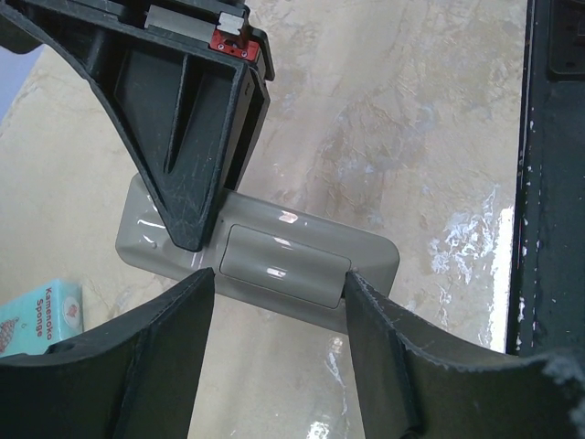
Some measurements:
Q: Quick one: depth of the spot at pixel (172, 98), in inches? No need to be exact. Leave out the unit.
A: 6
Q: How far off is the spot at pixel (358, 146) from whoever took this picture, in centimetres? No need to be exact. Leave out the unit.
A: 35
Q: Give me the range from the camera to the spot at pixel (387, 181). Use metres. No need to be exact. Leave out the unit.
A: 0.32
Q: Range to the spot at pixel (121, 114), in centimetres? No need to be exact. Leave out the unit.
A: 15
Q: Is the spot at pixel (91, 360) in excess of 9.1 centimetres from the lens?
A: no
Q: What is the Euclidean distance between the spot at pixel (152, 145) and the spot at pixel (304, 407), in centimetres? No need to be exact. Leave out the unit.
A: 23
